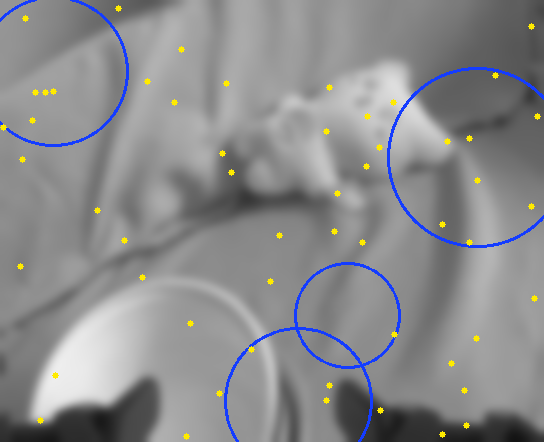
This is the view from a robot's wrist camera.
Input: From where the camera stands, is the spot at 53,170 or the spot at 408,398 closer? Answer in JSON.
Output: {"answer": "spot at 408,398"}
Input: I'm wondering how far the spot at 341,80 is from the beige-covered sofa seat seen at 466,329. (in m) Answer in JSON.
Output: {"answer_m": 0.332}
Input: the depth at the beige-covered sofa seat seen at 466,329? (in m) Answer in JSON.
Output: {"answer_m": 0.285}
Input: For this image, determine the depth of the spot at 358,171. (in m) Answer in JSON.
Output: {"answer_m": 0.475}
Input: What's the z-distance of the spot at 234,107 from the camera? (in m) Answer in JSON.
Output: {"answer_m": 0.530}
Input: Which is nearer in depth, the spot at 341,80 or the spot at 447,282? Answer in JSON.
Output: {"answer": "spot at 447,282"}
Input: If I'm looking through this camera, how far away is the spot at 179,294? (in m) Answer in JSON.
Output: {"answer_m": 0.208}
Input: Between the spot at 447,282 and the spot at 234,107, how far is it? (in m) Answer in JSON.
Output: {"answer_m": 0.339}
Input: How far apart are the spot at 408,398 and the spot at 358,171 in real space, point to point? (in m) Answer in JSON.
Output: {"answer_m": 0.276}
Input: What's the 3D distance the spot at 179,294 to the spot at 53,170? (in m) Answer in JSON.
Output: {"answer_m": 0.399}
